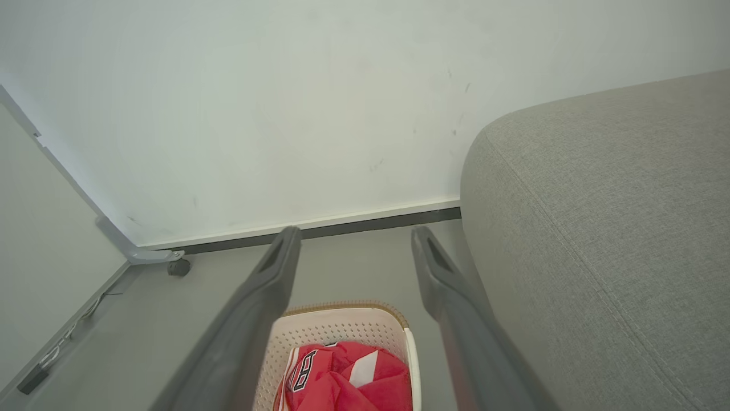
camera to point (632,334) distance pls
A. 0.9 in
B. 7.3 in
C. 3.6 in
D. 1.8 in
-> B
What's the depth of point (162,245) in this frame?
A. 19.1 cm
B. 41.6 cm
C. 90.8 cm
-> C
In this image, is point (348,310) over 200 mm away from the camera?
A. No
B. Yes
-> B
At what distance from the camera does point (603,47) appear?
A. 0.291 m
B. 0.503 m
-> B
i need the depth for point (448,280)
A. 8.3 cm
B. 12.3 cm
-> A
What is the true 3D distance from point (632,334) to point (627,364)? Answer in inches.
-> 0.8 in
